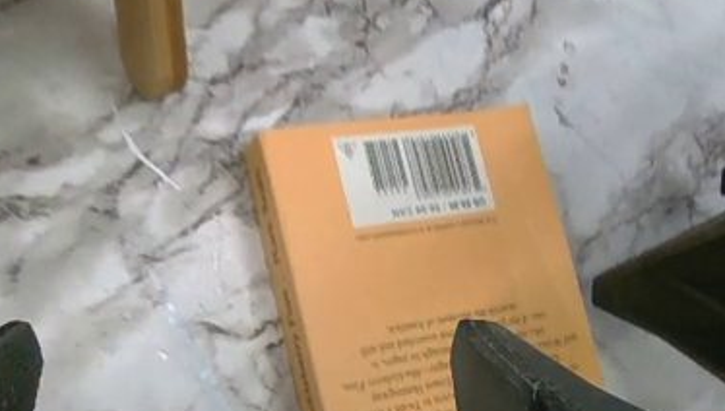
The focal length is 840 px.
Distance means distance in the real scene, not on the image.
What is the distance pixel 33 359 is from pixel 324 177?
0.494 ft

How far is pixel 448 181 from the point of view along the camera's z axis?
29.9 cm

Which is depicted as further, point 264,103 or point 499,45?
point 499,45

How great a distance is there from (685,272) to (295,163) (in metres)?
0.128

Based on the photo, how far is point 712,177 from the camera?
39.2cm

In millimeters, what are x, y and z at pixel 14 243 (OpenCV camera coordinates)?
(-106, 11, 246)

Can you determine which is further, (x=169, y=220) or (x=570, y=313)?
(x=570, y=313)

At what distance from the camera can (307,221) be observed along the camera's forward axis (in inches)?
10.67

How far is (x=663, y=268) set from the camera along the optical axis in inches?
10.93

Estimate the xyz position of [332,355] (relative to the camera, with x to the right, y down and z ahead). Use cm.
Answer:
(-1.0, 4.7, 26.0)

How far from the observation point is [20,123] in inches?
10.21

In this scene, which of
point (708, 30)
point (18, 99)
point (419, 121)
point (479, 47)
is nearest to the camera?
point (18, 99)

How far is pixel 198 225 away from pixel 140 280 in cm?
2.7

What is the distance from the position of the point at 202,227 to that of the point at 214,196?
12 millimetres

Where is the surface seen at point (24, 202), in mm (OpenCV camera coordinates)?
(-105, -1, 252)

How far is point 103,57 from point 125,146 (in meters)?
0.033

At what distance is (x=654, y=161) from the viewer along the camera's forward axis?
0.379 meters

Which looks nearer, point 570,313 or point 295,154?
point 295,154

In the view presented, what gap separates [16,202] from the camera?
25.1 centimetres

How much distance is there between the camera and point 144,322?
25.7 centimetres

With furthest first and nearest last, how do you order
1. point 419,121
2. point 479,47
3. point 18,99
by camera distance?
1. point 479,47
2. point 419,121
3. point 18,99

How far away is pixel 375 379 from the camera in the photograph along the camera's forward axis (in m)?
0.263

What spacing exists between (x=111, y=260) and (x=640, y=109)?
0.808 ft
